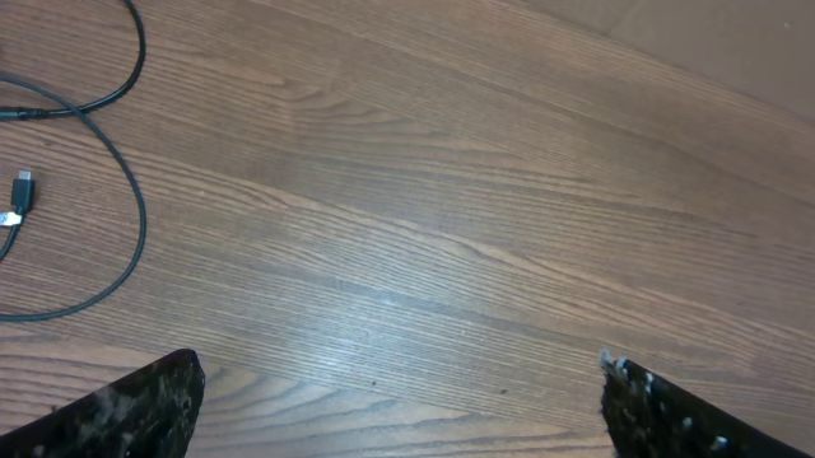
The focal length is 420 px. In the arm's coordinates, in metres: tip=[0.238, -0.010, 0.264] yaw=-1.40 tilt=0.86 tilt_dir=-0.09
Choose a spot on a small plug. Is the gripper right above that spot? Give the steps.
Small plug: at (19, 199)
Spot straight below the gripper: (308, 382)
Gap right in the image ≈ -0.233 m
Gap up in the image ≈ 0.128 m
Image right, in the arm's axes = (cos(yaw), sin(yaw)) = (cos(-1.40), sin(-1.40)) = (0.170, -0.985)
Image up, in the arm's axes = (-sin(yaw), cos(yaw)) = (0.985, 0.170)
Move = gap right * image right + gap up * image up = -0.233 * (0.170, -0.985) + 0.128 * (0.985, 0.170) = (0.086, 0.251) m
New position = tip + move = (0.238, -0.010) + (0.086, 0.251) = (0.324, 0.241) m
Distance to move = sqrt(0.086^2 + 0.251^2) = 0.265 m
Lined up (within 0.02 m)? 0.265 >= 0.02, so no
